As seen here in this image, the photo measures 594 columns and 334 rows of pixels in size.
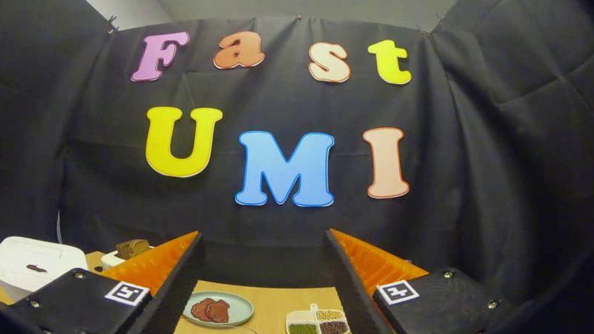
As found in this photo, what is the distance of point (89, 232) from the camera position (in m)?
0.703

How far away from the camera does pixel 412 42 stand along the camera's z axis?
1.048 metres

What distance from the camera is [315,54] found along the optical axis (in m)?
0.958

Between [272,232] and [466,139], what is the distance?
876 millimetres

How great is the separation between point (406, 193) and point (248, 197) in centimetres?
60.8

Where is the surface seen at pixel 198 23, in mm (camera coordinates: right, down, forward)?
(-504, -851, 948)

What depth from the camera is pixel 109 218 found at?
73.9 cm

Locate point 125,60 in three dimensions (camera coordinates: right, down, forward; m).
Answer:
(-0.869, -0.593, 0.856)

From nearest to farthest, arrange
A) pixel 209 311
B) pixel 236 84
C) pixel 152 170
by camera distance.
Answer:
pixel 209 311, pixel 152 170, pixel 236 84

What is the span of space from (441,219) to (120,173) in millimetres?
1296

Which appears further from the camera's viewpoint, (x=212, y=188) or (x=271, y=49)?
(x=271, y=49)

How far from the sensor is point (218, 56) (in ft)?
3.008

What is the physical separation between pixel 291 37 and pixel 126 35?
0.967 meters

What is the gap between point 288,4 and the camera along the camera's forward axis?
6.628 ft

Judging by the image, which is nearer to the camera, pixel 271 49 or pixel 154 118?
pixel 154 118

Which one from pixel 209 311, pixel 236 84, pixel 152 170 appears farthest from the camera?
pixel 236 84

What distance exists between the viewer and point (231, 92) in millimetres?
893

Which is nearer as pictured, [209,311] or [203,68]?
[209,311]

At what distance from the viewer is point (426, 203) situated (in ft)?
2.748

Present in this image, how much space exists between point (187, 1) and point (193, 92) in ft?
7.231

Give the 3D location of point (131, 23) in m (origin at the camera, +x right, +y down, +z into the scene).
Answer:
(-1.754, -1.711, 1.633)

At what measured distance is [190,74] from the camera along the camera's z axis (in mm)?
888

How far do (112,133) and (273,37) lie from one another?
2.972 ft
